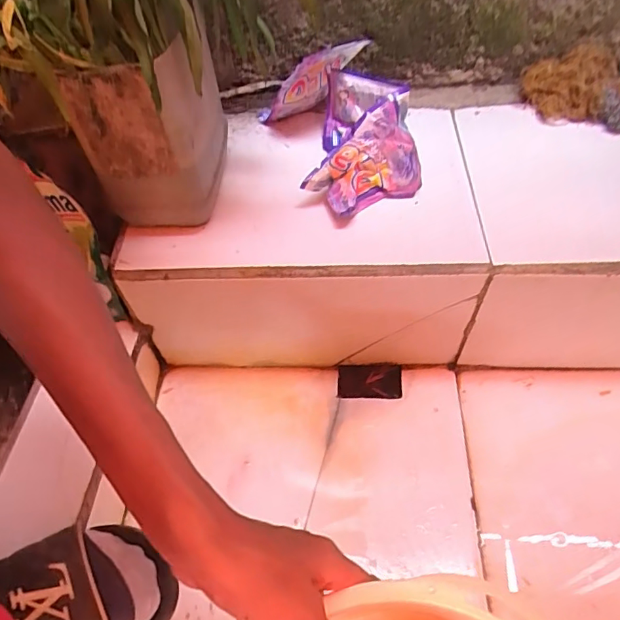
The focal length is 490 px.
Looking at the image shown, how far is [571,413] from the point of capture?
629mm

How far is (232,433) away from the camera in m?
0.628

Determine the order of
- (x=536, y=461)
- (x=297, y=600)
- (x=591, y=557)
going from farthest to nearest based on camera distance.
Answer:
(x=536, y=461) > (x=591, y=557) > (x=297, y=600)

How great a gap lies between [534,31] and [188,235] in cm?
53.5

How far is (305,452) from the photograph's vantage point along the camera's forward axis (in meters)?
0.613

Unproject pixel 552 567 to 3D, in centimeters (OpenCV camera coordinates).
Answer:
(25.8, 27.4, 52.2)

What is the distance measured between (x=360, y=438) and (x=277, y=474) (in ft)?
0.371

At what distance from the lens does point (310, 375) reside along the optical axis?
26.71 inches

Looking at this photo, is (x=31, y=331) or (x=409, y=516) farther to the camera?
(x=409, y=516)

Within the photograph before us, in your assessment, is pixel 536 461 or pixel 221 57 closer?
pixel 536 461

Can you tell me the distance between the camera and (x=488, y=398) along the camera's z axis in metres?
0.645

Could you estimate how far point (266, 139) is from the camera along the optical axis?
0.670m

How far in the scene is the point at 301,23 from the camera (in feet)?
2.159

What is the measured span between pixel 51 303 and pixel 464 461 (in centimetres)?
50.2

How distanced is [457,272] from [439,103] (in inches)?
12.50

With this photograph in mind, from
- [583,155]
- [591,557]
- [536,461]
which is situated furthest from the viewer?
[583,155]

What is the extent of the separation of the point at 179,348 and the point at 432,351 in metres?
0.334

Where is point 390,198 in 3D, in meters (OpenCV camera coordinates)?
(0.095, -0.131, 0.578)

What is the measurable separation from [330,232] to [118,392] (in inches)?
13.29

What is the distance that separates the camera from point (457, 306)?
1.836 ft

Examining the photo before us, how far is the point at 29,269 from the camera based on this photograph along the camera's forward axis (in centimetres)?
25.8

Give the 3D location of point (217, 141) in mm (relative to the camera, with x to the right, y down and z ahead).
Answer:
(-102, -185, 541)
